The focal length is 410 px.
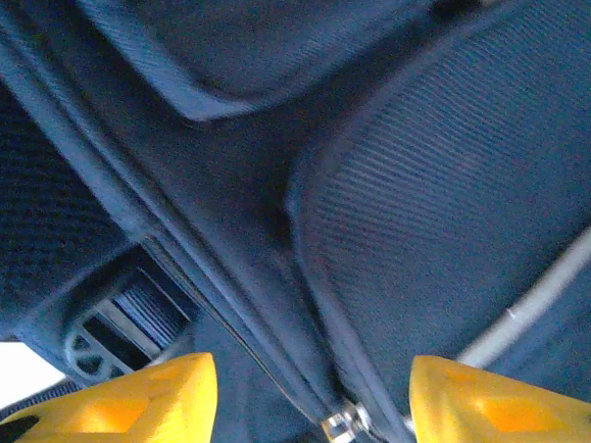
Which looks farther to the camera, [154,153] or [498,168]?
[498,168]

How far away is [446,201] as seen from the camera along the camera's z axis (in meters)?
0.139

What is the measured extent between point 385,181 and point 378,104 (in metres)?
0.023

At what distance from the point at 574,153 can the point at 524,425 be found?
5.57 inches

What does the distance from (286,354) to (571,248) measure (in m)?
0.130

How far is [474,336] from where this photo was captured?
151 mm

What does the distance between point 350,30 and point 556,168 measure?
0.110m

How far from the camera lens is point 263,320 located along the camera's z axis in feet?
0.394

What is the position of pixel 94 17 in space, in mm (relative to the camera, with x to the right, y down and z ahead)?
(-44, -45, 89)

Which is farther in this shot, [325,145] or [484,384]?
[325,145]

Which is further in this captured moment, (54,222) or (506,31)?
(506,31)

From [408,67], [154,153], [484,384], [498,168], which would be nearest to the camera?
[484,384]

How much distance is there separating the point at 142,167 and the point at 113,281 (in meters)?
0.045

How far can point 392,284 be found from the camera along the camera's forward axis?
0.130m

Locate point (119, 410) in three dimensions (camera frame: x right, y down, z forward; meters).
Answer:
(-0.031, 0.034, 0.072)

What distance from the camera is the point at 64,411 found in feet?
0.216

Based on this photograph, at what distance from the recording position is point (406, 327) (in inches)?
5.29

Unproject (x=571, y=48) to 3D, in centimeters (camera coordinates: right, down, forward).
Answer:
(11.5, -7.2, 16.5)

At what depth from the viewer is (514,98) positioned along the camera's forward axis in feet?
0.495

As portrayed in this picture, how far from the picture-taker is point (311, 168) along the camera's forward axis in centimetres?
11.3

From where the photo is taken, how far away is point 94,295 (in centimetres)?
12.3

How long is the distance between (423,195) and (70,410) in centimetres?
11.0

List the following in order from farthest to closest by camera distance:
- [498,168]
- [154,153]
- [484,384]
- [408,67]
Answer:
[498,168]
[408,67]
[154,153]
[484,384]
